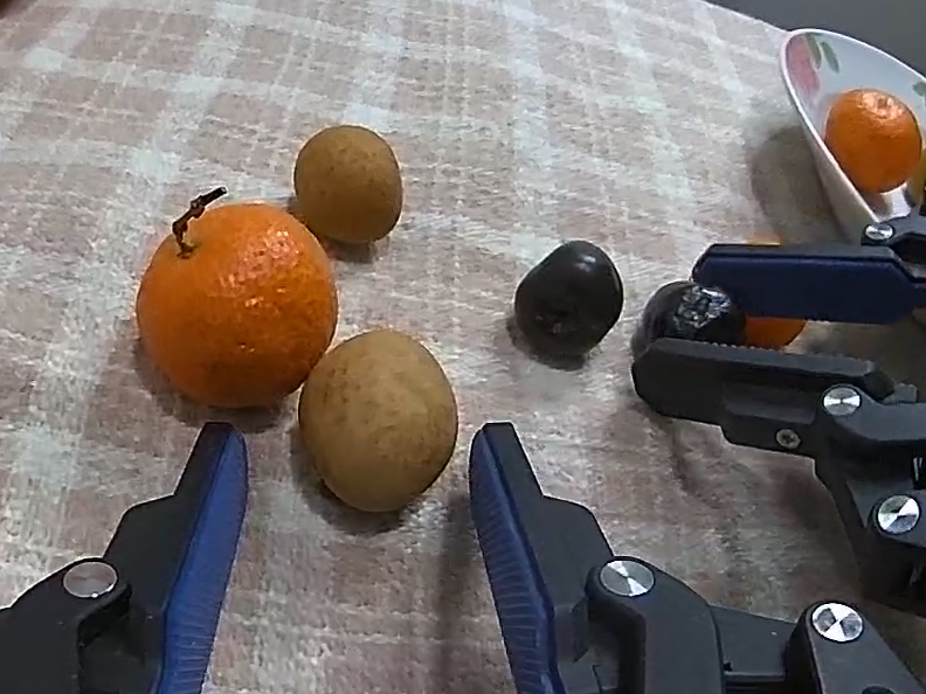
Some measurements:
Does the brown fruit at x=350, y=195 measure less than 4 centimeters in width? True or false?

true

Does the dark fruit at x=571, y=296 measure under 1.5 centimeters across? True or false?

false

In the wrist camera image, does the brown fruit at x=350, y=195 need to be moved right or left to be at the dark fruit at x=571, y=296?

right

